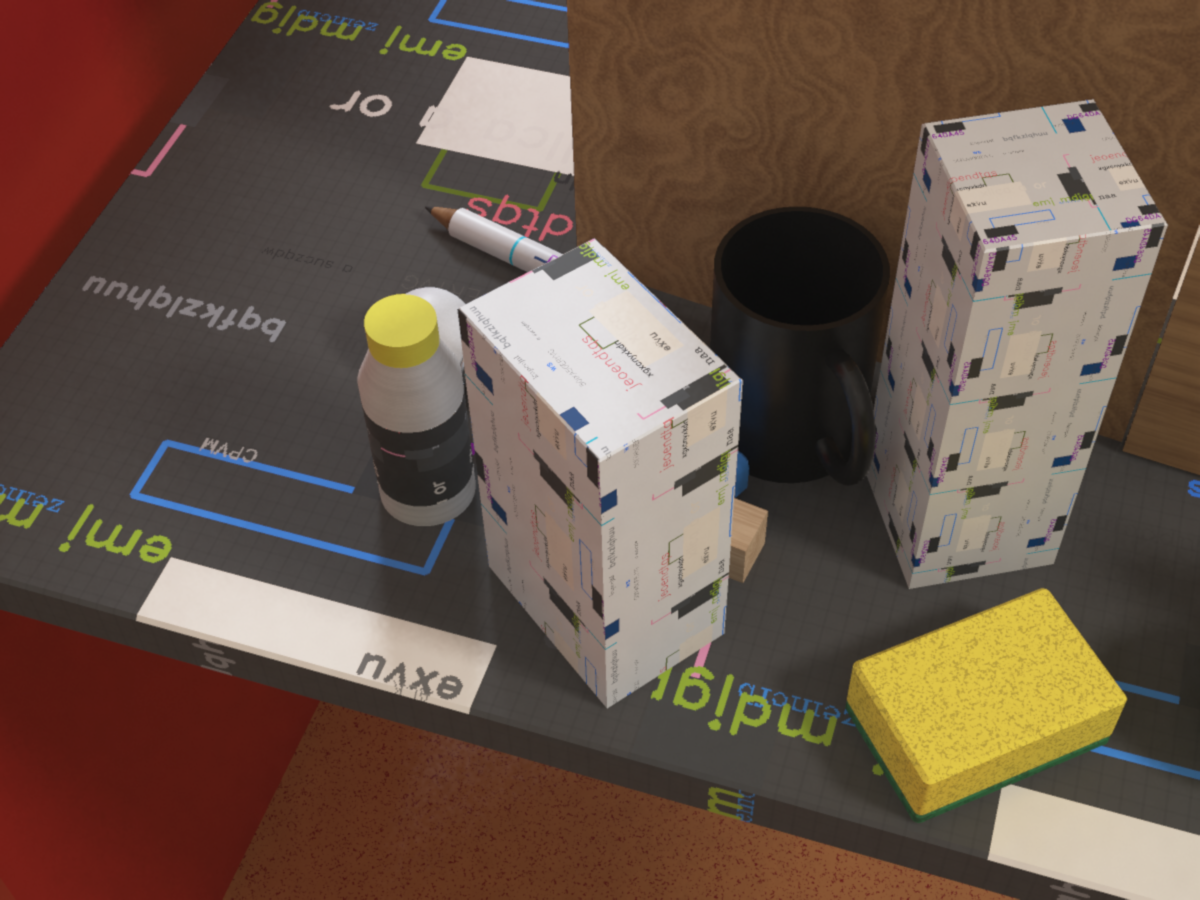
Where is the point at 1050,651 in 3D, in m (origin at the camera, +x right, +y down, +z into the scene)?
(0.182, 0.081, 0.670)

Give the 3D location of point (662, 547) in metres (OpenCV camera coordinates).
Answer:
(0.024, 0.037, 0.635)

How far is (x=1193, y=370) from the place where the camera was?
28.42 inches

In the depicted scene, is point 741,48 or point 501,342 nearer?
point 501,342

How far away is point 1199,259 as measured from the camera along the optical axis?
67.7 centimetres

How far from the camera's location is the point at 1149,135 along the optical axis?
2.147 ft

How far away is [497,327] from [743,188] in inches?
8.27

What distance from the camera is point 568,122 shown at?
0.936 meters

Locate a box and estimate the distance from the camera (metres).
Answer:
(1005, 335), 0.609 metres

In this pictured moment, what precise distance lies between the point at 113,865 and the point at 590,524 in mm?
749

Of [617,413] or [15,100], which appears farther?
[15,100]

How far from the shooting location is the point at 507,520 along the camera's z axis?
68.8 cm

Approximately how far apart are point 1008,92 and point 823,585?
0.736 feet

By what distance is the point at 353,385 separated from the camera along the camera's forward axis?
2.673 feet

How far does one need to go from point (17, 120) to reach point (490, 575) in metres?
0.377

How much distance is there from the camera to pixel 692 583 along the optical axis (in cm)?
67.0

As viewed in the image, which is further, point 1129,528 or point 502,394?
point 1129,528

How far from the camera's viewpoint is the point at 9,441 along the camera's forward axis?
31.35 inches

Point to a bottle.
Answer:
(415,413)
